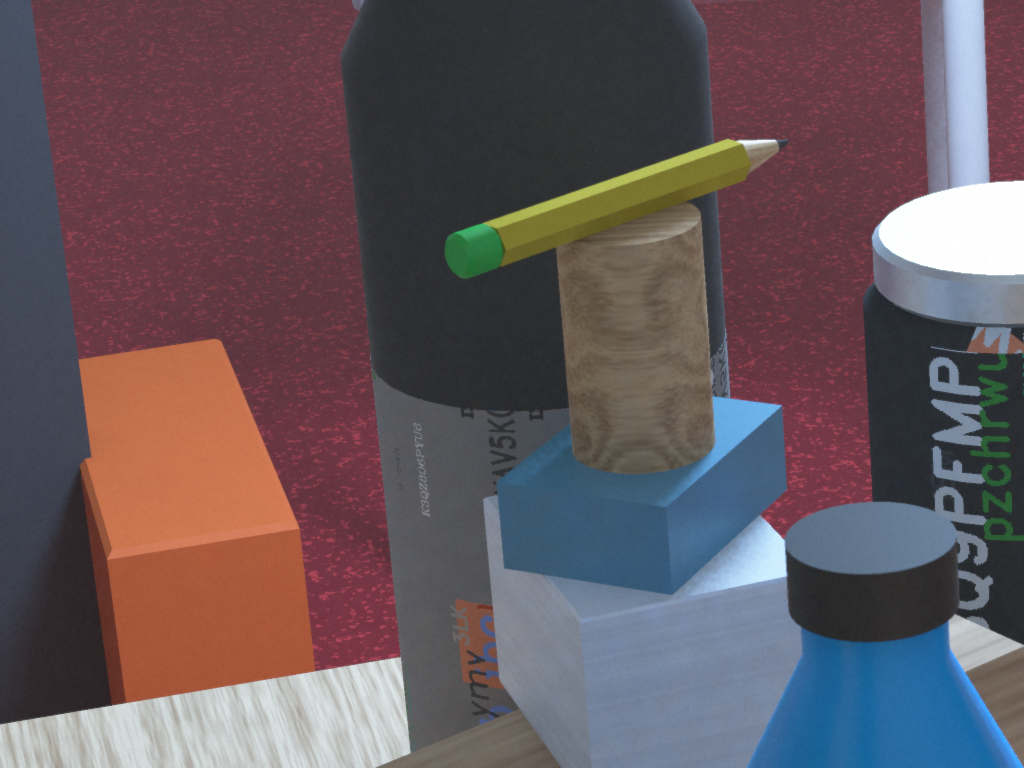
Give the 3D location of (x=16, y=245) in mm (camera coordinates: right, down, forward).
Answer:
(-297, -83, 2248)

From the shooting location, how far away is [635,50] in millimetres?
866

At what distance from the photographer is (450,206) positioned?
87.2 centimetres

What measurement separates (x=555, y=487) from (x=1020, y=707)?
14.2 centimetres

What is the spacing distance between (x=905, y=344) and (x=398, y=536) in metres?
0.155

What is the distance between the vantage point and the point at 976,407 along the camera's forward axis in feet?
3.233

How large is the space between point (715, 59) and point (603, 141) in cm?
297.1

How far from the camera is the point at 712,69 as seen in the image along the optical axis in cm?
378.7

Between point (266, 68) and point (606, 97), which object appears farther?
point (266, 68)

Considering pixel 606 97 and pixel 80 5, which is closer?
pixel 606 97

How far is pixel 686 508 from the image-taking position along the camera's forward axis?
0.815m

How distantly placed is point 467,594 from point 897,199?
8.223 ft

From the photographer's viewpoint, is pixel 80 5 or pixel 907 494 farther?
pixel 80 5

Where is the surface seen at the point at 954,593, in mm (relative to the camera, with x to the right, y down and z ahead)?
(77, 36, 651)

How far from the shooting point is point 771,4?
13.065 feet

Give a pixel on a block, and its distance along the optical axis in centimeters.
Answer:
[642, 510], 81.0 centimeters

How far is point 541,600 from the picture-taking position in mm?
836

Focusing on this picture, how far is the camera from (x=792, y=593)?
0.653 metres
